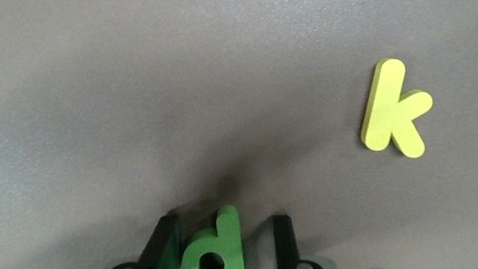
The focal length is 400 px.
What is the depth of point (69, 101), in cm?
15.0
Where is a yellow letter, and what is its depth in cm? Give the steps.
Position in the image: (391, 111)
Edge pixels: (368, 101), (425, 112)
Apparent span = √((425 - 368)² + (112 - 101)²) = 58 px
Real span ≈ 2.1 cm
Distance from the camera = focal length · real span / apparent span = 400 · 2.1 / 58 = 14.5 cm
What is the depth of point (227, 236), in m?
0.149
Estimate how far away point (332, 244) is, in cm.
15.5
